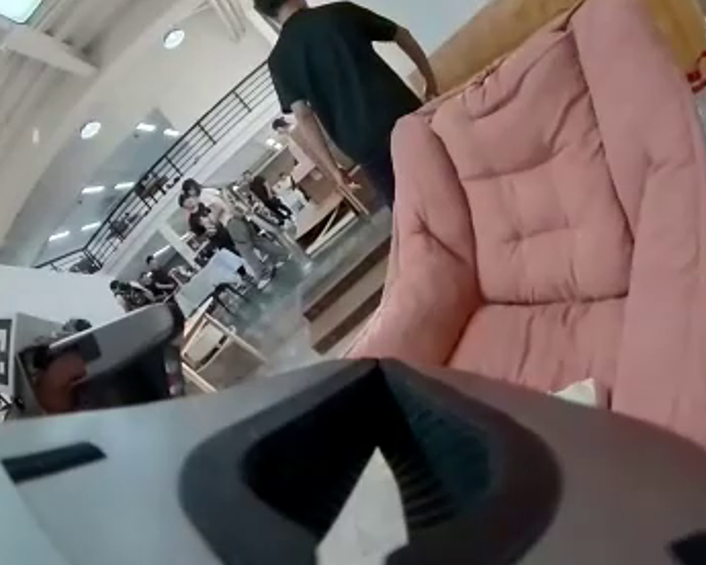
**Question:** Please give distance of pixel 246,248 from pixel 631,234. (in mm) Roughly is fine. Leave out the unit.
**Answer:** 3300

**Question:** Where in the image do you see the armchair, and how far from the camera (in mm)?
**Answer:** 584,224, 450 millimetres

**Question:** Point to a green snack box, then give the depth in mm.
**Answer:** No green snack box in view

